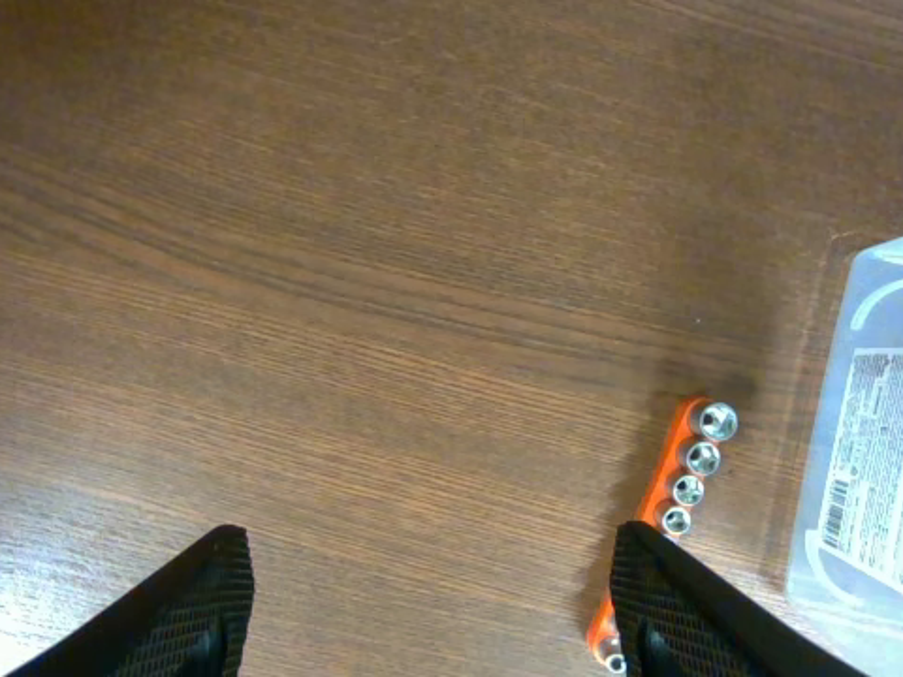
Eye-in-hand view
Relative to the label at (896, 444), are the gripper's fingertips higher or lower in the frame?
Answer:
lower
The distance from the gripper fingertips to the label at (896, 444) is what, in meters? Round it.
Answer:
0.22m
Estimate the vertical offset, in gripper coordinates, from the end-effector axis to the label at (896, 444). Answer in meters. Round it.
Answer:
0.06m down
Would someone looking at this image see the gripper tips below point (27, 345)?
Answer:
yes
